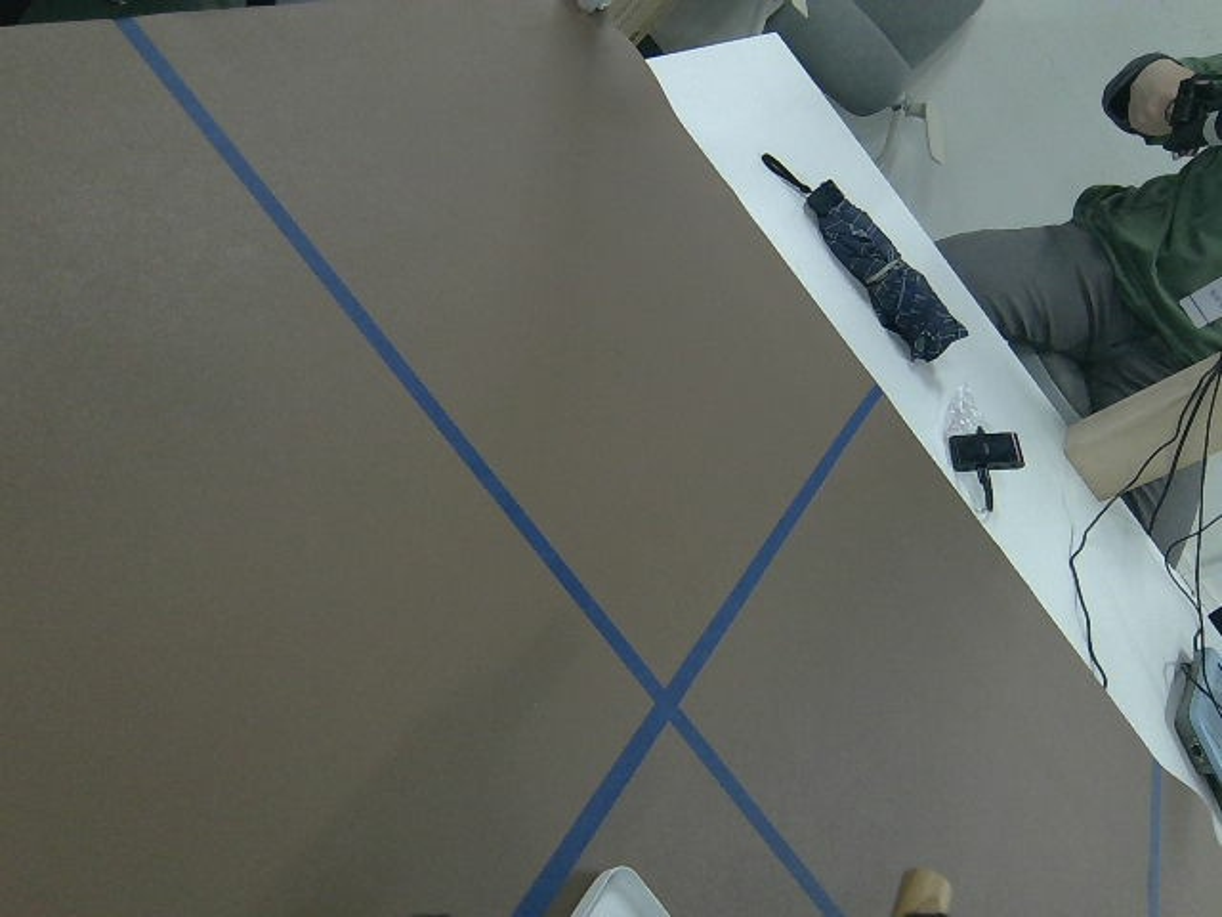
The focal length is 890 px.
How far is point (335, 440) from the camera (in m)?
0.366
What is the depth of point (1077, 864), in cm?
59.3
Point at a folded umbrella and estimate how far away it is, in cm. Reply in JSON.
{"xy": [879, 266], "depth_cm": 103.7}
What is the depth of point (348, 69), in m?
0.475
